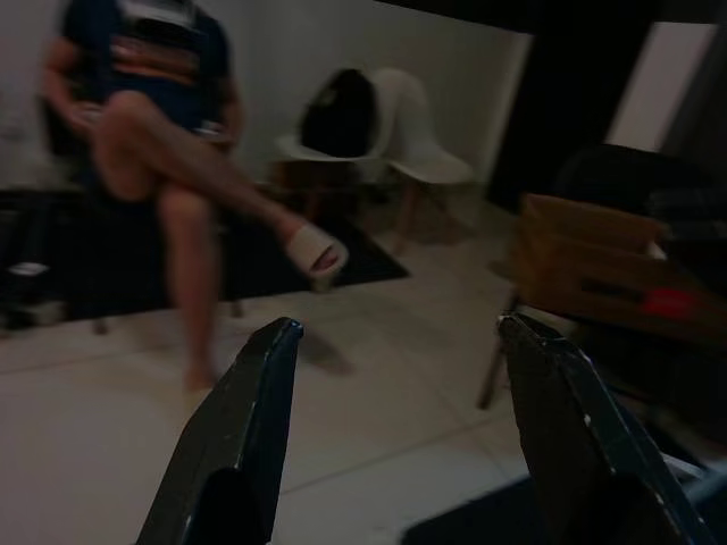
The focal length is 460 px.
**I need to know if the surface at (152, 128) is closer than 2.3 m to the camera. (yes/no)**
Yes

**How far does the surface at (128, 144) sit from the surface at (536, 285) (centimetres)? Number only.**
90.7

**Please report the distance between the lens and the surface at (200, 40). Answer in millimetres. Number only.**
1218

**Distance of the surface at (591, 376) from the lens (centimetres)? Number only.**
7.9

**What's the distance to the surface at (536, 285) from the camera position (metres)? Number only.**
1.005

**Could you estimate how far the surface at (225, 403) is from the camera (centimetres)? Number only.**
7.6

